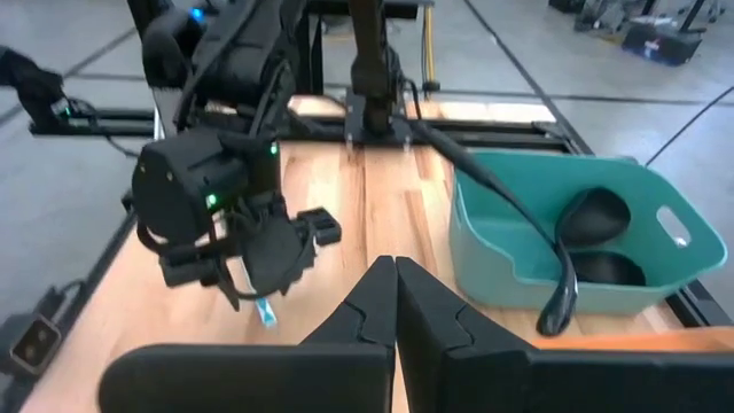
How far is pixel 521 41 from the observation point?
3839mm

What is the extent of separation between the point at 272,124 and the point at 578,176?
422 mm

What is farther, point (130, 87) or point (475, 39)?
point (475, 39)

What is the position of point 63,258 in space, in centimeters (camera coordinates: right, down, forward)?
(-121.9, 20.3, 149.4)

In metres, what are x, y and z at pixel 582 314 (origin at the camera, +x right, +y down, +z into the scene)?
(0.269, 0.130, 0.451)

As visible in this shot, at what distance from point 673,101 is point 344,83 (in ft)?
8.628

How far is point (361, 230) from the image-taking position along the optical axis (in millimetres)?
546

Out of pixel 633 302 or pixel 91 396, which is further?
pixel 633 302

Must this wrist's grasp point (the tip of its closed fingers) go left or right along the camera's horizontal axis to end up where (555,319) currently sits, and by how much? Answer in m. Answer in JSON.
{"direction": "right", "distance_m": 0.156}

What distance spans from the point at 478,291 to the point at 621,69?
394.0cm

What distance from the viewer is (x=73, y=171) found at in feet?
6.264

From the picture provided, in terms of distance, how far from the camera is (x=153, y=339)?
0.408 meters

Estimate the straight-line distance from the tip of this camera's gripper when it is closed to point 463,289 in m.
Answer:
0.380

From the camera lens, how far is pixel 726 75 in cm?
335.5

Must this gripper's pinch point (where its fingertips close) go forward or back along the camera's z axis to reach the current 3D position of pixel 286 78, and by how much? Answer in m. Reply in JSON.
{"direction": "forward", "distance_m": 0.189}

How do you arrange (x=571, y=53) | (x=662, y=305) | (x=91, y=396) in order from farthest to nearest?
1. (x=571, y=53)
2. (x=662, y=305)
3. (x=91, y=396)

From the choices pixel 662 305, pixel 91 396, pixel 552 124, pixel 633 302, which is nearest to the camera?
pixel 91 396

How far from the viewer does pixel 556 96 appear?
291.2 centimetres

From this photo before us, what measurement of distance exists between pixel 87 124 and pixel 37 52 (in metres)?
3.331

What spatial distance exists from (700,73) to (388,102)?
419.8cm

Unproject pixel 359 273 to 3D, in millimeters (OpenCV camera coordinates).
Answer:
(-5, 85, 488)

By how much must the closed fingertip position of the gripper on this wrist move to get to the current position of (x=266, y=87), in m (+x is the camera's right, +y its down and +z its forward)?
(-0.085, -0.112, 0.175)

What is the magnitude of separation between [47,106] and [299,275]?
641mm

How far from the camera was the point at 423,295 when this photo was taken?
0.079m

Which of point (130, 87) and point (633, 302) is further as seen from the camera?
point (130, 87)

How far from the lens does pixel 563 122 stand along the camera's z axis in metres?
2.620

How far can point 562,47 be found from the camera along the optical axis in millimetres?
3764
